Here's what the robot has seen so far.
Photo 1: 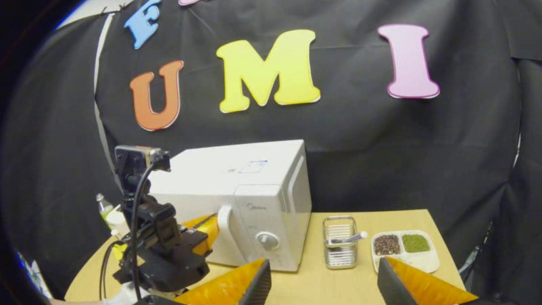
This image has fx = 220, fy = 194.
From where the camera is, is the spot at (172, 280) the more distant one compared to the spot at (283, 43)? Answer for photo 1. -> No
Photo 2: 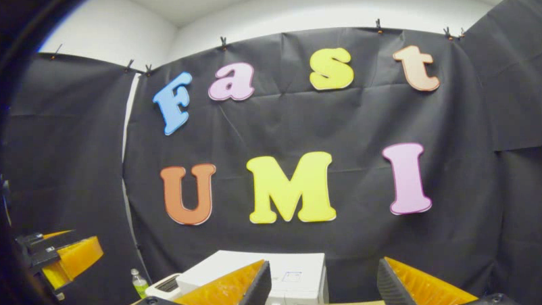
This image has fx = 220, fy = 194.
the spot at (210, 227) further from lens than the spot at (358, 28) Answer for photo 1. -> No
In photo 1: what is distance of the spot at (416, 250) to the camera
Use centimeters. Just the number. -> 37.4
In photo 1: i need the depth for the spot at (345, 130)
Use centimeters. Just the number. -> 68.2
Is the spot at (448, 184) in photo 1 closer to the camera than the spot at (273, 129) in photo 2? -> Yes
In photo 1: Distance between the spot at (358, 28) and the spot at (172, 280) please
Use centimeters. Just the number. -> 83.5
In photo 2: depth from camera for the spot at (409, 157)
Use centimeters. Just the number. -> 72.1
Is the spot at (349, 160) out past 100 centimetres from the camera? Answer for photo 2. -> No
